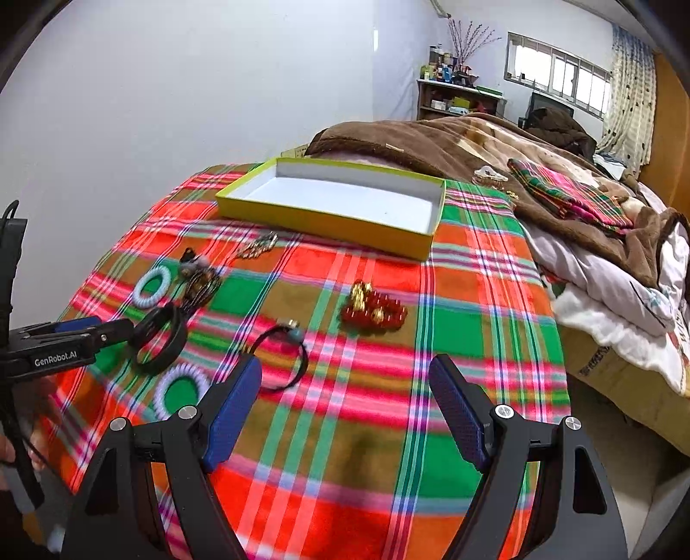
pixel 409,345 z-depth - 19 cm
sensor-to-pixel 532,370 distance - 16 cm
far object pixel 354,491 vs pixel 156,383 - pixel 156,383
farthest of pixel 254,233 and pixel 508,153 - pixel 508,153
